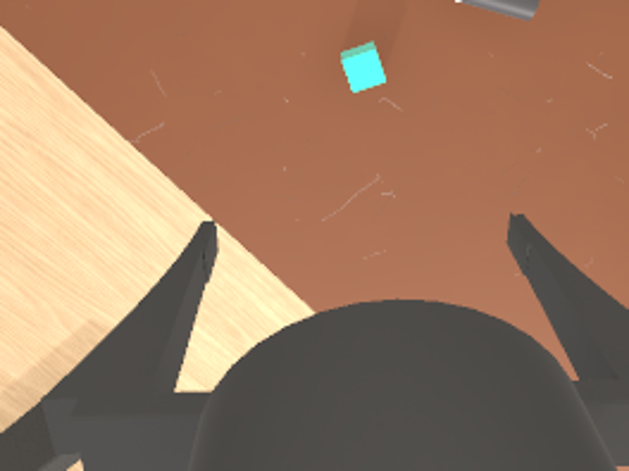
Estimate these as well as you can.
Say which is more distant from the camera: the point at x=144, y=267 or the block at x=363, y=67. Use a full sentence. From the camera's viewpoint, the farther of the point at x=144, y=267 and the block at x=363, y=67 is the point at x=144, y=267.
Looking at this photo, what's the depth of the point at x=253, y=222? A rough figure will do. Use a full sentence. From where the picture was taken, the point at x=253, y=222 is about 19 inches away.
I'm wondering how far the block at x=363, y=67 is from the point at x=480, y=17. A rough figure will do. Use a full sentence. Taking depth into account, the point at x=480, y=17 and the block at x=363, y=67 are 4 inches apart.
